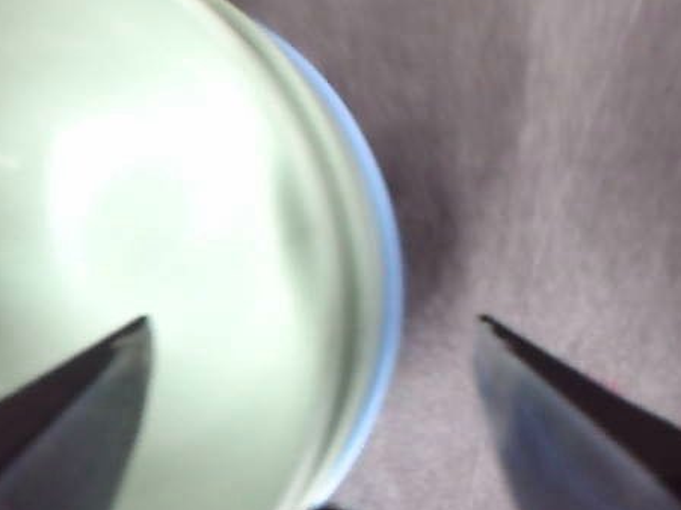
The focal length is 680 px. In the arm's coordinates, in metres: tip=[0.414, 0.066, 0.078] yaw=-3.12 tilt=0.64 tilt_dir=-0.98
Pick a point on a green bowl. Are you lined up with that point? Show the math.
Green bowl: at (62, 234)
Where the gripper would land if it went straight down: (321, 332)
Gap right in the image ~ -0.100 m
Gap up in the image ~ 0.027 m
Image right, in the arm's axes = (cos(yaw), sin(yaw)) = (cos(-3.12), sin(-3.12)) = (-1.000, -0.022)
Image up, in the arm's axes = (-sin(yaw), cos(yaw)) = (0.022, -1.000)
Move = gap right * image right + gap up * image up = -0.100 * (-1.000, -0.022) + 0.027 * (0.022, -1.000) = (0.101, -0.025) m
New position = tip + move = (0.414, 0.066) + (0.101, -0.025) = (0.515, 0.041) m
Length of the move = sqrt(0.101**2 + (-0.025)**2) = 0.104 m
Lined up (within 0.02 m)? 0.104 >= 0.02, so no
